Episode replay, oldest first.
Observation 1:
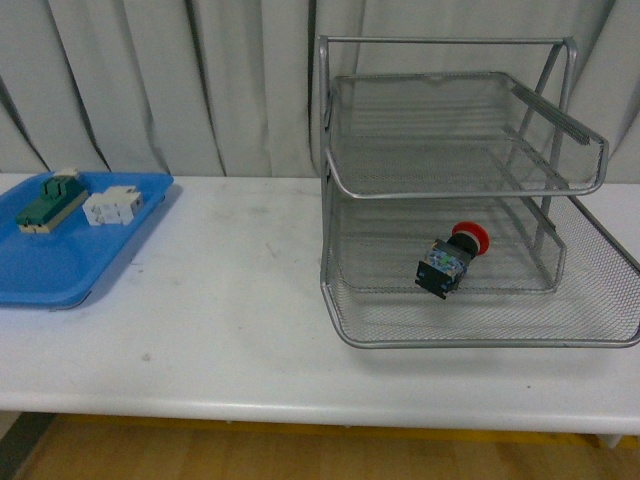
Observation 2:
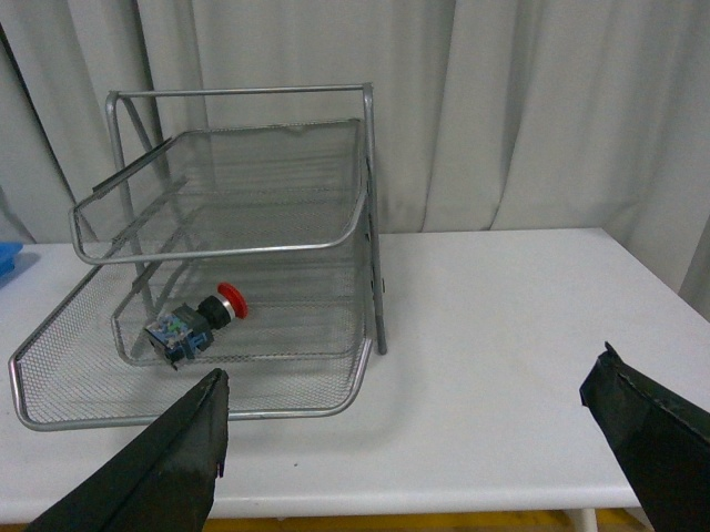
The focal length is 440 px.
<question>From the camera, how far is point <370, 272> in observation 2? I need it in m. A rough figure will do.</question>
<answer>Approximately 0.46 m.</answer>
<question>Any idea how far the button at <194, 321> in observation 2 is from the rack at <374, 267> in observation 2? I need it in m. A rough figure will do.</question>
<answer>Approximately 0.18 m.</answer>
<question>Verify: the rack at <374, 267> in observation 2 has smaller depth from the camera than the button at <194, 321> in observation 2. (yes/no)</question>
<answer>No.</answer>
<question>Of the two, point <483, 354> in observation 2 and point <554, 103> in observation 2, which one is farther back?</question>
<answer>Point <554, 103> in observation 2.</answer>
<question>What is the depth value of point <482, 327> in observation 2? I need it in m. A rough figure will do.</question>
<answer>Approximately 0.54 m.</answer>
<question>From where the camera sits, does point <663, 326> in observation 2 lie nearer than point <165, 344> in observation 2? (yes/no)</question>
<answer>No.</answer>
